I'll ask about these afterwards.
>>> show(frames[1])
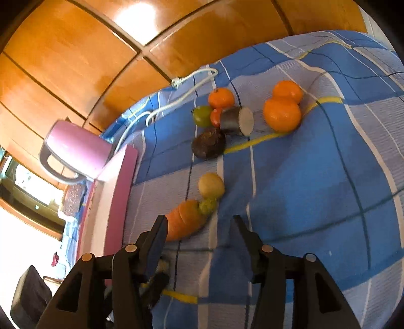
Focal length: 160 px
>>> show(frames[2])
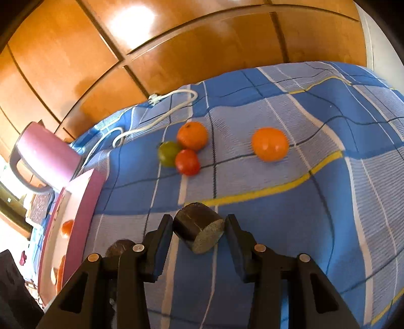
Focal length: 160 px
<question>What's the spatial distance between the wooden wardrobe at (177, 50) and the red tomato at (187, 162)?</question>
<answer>12.3 in</answer>
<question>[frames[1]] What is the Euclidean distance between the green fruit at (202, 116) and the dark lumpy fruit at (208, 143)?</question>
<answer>2.2 in</answer>
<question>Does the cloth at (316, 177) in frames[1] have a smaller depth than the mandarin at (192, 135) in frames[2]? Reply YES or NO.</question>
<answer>YES</answer>
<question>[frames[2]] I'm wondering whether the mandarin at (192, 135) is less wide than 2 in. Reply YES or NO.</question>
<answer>YES</answer>
